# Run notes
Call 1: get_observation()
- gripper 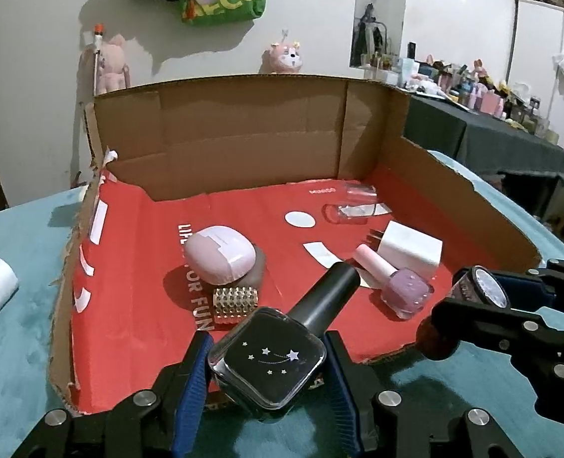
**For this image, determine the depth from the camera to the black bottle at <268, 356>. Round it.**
About 10 centimetres.

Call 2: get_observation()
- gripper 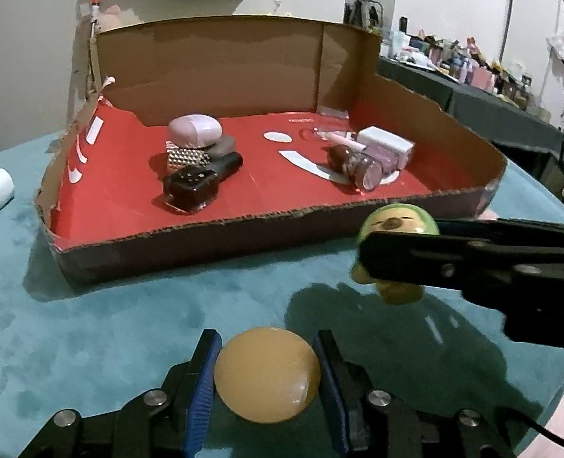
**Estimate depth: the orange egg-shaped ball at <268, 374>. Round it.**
About 9 centimetres.

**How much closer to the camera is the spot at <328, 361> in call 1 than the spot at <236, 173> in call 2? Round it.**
17 centimetres.

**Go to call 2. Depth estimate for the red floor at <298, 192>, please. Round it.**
About 25 centimetres.

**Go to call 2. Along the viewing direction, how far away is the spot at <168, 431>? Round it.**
About 6 centimetres.

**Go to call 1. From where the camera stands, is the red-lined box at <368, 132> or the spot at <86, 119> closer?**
The spot at <86, 119>.

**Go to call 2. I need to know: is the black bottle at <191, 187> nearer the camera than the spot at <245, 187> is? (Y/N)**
Y.

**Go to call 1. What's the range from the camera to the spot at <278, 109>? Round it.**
About 33 centimetres.

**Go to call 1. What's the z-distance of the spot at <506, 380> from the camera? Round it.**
About 18 centimetres.

